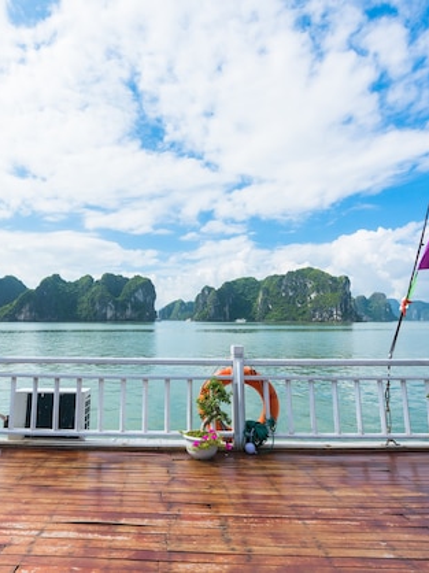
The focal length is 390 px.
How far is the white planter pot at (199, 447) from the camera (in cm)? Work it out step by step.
Edges: (184, 441), (218, 450)
Actual span ≈ 30.7 cm
Apparent span = √((218 - 184)² + (450 - 441)²) = 35 px
Distance = focal length × actual span / apparent span = 390 × 30.7 / 35 = 342.1 cm
